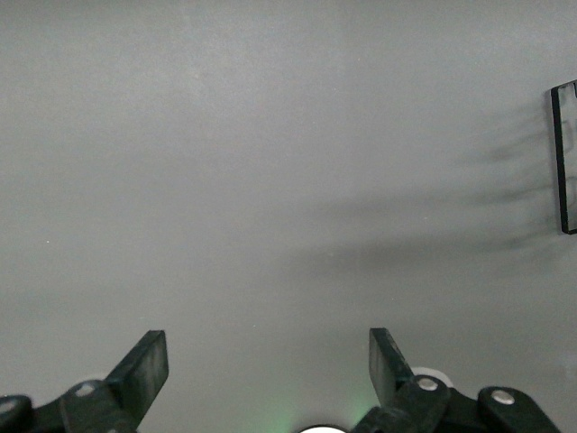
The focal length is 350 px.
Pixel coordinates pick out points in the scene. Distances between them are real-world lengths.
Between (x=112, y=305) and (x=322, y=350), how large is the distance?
1.217 ft

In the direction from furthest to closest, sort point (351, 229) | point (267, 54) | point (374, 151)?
point (351, 229) > point (374, 151) > point (267, 54)

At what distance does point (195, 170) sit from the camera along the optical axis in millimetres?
531

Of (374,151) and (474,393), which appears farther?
(474,393)

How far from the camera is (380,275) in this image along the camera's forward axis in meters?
0.573

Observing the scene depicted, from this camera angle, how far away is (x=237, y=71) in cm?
49.2

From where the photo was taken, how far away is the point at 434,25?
0.473 m

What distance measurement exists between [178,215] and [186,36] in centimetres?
25.8

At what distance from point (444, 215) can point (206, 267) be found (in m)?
0.389

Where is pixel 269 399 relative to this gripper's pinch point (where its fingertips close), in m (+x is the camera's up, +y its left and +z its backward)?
(-0.268, 0.031, -0.477)

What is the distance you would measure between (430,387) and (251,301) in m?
0.507

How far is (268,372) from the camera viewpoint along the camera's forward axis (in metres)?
0.626

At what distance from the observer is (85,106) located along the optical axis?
1.662 ft

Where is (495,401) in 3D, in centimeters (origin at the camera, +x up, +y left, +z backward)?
(-5.0, -5.6, -9.5)

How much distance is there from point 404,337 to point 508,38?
48.2 cm

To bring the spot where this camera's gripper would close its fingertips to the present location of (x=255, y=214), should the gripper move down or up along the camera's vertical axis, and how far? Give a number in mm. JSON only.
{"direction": "up", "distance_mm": 72}

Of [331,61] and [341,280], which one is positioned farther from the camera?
[341,280]

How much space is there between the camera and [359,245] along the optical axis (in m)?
0.560

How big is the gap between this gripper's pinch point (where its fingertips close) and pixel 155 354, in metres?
0.052

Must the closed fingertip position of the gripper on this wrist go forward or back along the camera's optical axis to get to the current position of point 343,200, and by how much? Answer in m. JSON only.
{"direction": "forward", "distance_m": 0.376}

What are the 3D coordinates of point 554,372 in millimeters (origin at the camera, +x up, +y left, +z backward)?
(-269, -467, -616)

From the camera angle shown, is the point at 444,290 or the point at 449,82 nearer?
the point at 449,82

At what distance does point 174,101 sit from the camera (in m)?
0.504

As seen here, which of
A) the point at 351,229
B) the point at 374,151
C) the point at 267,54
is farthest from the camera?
the point at 351,229

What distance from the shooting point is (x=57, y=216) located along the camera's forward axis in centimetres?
55.2

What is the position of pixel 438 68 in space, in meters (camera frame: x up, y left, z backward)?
(0.214, -0.207, -0.487)

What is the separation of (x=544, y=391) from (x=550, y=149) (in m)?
0.436
